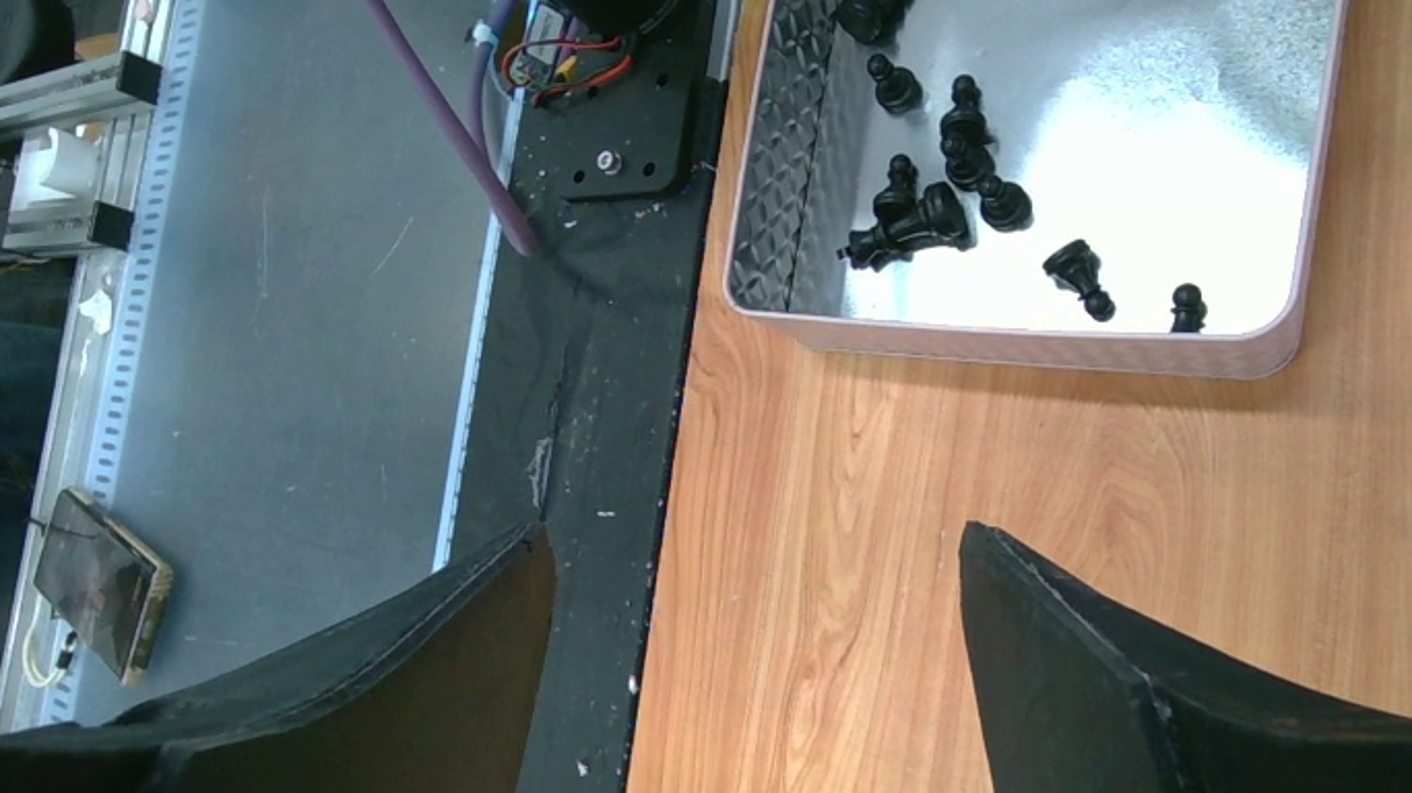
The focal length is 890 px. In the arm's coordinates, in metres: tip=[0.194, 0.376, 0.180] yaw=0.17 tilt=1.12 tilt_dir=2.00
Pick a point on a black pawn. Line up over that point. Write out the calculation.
Black pawn: pixel (1070, 267)
Where the gripper would land: (981, 574)
Gap right in the picture ≈ 0.038 m
Gap up in the picture ≈ 0.095 m
Picture right, in the arm's axes = (cos(yaw), sin(yaw)) = (cos(0.17), sin(0.17)) = (0.986, 0.169)
Picture up, in the arm's axes = (-sin(yaw), cos(yaw)) = (-0.169, 0.986)
Move = gap right * picture right + gap up * picture up = 0.038 * (0.986, 0.169) + 0.095 * (-0.169, 0.986) = (0.021, 0.100) m
Goal = tip + move = (0.194, 0.376) + (0.021, 0.100) = (0.215, 0.476) m
Length of the move = sqrt(0.021^2 + 0.100^2) = 0.102 m
Lined up to begin with (within 0.02 m)? 0.102 >= 0.02, so no
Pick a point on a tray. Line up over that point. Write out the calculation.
Tray: pixel (1148, 56)
Where the gripper would land: (981, 574)
Gap right in the picture ≈ 0.066 m
Gap up in the picture ≈ 0.164 m
Picture right, in the arm's axes = (cos(yaw), sin(yaw)) = (cos(0.17), sin(0.17)) = (0.986, 0.169)
Picture up, in the arm's axes = (-sin(yaw), cos(yaw)) = (-0.169, 0.986)
Move = gap right * picture right + gap up * picture up = 0.066 * (0.986, 0.169) + 0.164 * (-0.169, 0.986) = (0.037, 0.173) m
Goal = tip + move = (0.194, 0.376) + (0.037, 0.173) = (0.231, 0.549) m
Length of the move = sqrt(0.037^2 + 0.173^2) = 0.177 m
Lined up to begin with (within 0.02 m)? 0.177 >= 0.02, so no
